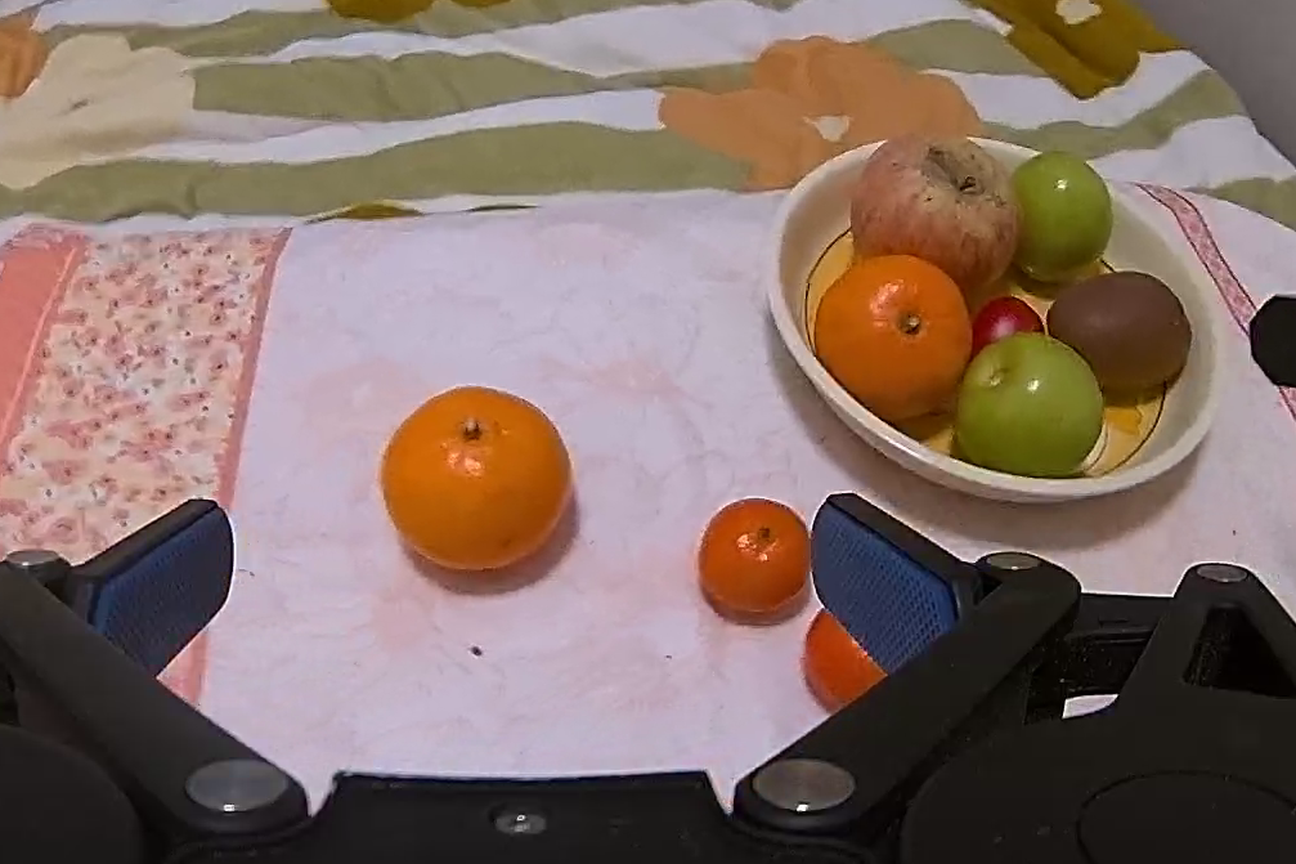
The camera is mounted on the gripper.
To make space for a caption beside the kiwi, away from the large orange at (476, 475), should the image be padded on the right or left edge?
right
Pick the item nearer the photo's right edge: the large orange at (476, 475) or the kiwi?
the kiwi
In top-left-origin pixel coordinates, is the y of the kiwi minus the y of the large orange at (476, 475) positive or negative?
negative
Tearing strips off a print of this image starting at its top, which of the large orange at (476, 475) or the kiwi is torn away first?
the kiwi
